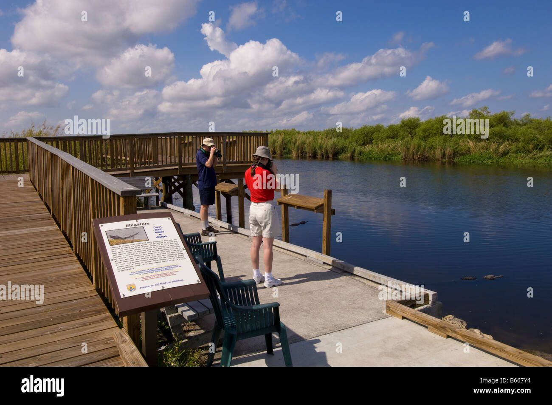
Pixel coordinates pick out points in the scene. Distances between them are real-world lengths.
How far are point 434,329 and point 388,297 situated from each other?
1036mm

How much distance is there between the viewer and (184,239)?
3441mm

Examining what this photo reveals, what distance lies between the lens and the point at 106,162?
1402 cm

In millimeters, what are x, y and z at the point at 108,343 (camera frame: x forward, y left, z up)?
(3688, 1405, -1183)

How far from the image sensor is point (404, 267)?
12.6m

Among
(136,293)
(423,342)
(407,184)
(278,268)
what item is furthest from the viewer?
(407,184)

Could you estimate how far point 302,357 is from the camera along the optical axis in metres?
4.39

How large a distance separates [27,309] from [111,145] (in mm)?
10572

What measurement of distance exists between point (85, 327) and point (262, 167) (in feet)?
10.1

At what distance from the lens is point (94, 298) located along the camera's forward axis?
4570 millimetres

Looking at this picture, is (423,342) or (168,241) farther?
(423,342)

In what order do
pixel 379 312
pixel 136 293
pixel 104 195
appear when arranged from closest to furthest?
pixel 136 293 → pixel 104 195 → pixel 379 312

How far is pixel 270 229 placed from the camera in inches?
239

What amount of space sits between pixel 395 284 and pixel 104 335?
4.02m

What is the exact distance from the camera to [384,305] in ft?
18.7

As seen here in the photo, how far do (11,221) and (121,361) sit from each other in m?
5.66

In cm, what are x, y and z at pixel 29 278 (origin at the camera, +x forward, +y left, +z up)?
(510, 286, -88)

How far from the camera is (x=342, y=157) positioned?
51.8 m

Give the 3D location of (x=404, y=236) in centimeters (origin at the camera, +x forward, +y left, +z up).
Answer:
(1589, -464, -123)

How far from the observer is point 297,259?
7.94 meters
